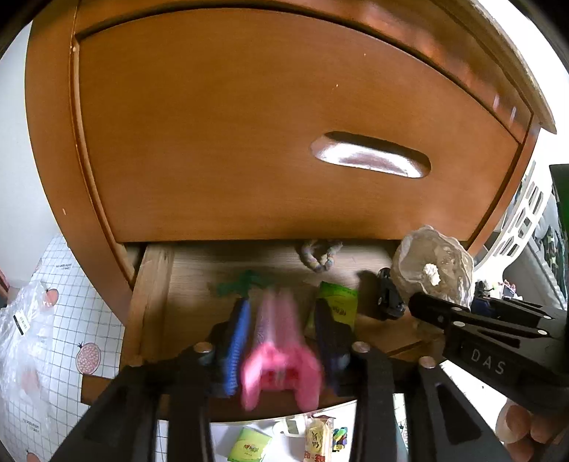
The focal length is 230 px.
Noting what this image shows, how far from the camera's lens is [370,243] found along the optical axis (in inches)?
13.34

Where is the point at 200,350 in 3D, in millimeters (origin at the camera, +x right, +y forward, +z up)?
(-32, 73, -45)

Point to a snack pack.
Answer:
(318,443)

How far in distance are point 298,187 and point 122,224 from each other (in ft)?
0.408

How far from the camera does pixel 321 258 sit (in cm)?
28.4

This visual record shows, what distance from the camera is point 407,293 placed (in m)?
0.147

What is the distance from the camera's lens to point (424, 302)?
13.1cm

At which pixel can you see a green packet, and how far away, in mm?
(338, 303), 217 mm

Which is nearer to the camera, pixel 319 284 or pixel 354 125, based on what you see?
pixel 354 125

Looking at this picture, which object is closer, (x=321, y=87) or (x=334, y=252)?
(x=321, y=87)

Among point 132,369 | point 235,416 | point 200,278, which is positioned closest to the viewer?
point 132,369

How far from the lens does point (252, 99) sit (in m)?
0.100

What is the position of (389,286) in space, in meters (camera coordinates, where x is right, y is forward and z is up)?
(0.124, 0.240, -0.063)

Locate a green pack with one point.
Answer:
(249, 451)

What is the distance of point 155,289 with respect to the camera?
174mm

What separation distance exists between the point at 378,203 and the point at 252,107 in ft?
0.368

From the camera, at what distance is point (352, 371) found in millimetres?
69

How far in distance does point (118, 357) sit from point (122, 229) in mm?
323

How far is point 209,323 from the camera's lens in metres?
0.202

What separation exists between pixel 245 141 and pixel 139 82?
0.226 ft
